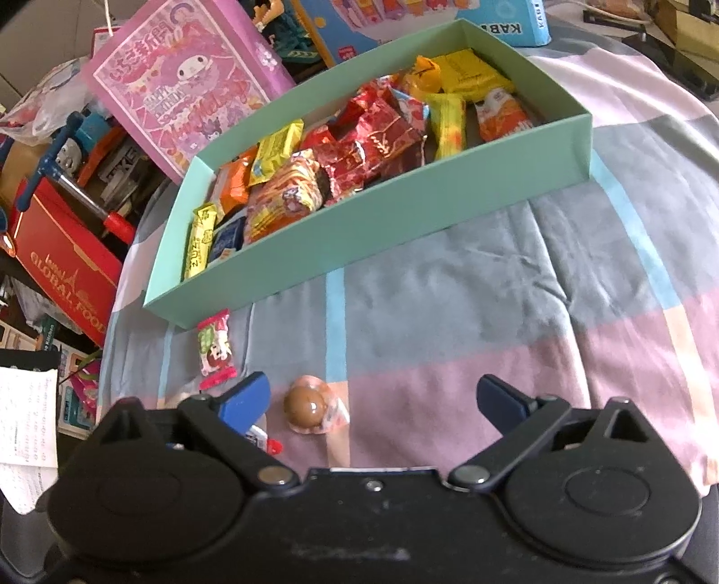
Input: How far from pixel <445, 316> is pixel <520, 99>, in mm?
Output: 217 millimeters
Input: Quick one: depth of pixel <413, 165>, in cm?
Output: 22 centimeters
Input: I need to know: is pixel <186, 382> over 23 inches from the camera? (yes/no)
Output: no
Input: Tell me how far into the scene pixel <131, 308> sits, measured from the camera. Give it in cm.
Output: 40 centimeters
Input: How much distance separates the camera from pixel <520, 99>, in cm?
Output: 24 centimeters
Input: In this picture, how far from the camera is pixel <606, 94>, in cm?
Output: 21 centimeters
